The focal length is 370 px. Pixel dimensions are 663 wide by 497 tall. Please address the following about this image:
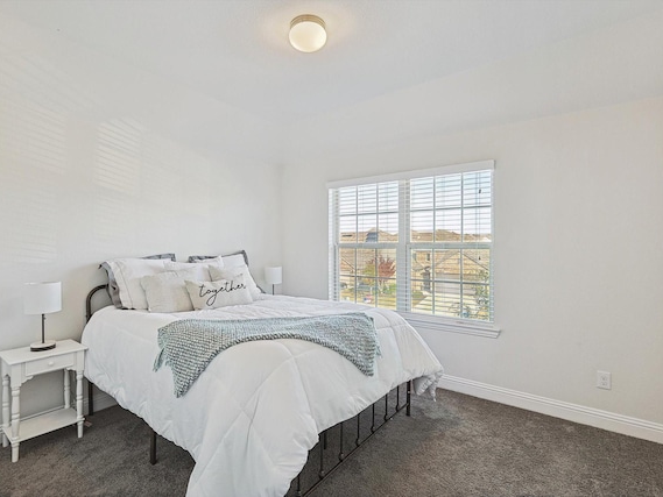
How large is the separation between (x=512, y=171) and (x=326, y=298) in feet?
7.48

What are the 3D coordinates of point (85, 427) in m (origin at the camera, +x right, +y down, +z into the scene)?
(-1.72, 1.25, 2.54)

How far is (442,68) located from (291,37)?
1.20 m

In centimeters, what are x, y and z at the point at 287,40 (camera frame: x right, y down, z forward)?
(-30, -141, 250)

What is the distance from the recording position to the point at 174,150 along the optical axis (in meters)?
3.42

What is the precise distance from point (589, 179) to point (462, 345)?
1.65 meters

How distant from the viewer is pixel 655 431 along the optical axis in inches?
100

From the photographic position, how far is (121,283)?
2.76m

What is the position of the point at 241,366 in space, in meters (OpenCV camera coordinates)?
(-0.40, 0.53, 1.66)

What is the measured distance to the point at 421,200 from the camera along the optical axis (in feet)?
11.9

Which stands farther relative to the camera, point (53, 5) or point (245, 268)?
point (245, 268)

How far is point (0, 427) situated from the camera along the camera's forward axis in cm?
232

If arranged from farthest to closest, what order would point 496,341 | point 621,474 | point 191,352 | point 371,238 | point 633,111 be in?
point 371,238 → point 496,341 → point 633,111 → point 621,474 → point 191,352

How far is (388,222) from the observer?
386 centimetres

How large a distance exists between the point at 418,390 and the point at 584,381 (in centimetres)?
124

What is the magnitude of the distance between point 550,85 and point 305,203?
8.65 ft

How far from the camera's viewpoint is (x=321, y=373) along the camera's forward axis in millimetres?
1822

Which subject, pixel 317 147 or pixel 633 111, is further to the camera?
pixel 317 147

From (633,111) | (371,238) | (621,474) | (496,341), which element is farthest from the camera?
(371,238)

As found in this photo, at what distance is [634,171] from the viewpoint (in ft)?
8.65

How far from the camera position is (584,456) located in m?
2.32

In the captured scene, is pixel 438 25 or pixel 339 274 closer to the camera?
pixel 438 25

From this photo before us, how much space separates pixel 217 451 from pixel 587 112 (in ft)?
10.6
